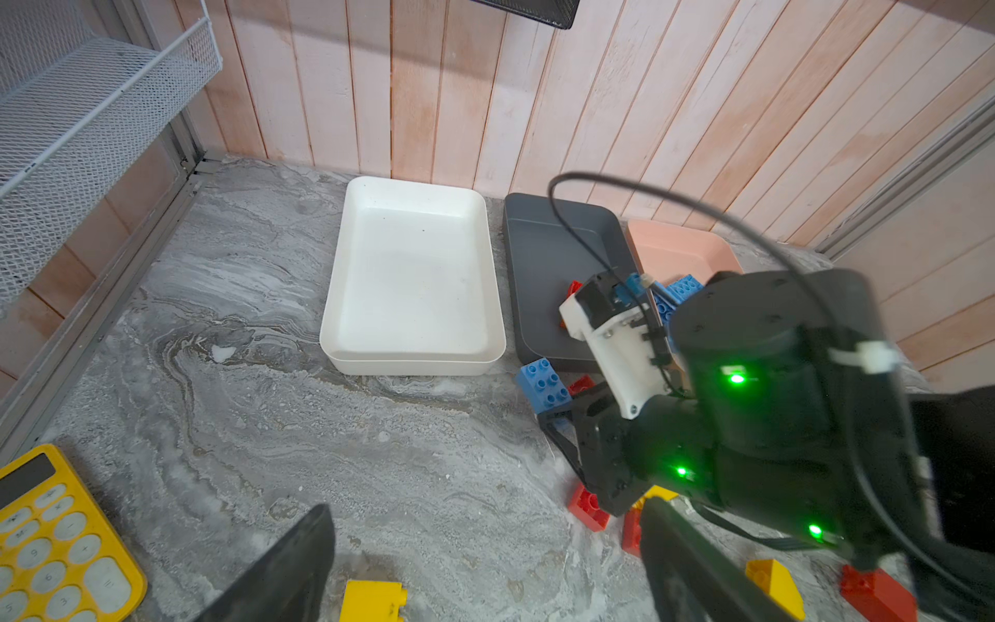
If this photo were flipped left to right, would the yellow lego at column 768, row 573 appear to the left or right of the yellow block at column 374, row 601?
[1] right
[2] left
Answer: [2] left
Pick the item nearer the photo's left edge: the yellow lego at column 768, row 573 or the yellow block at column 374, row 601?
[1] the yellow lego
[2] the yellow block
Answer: [2] the yellow block
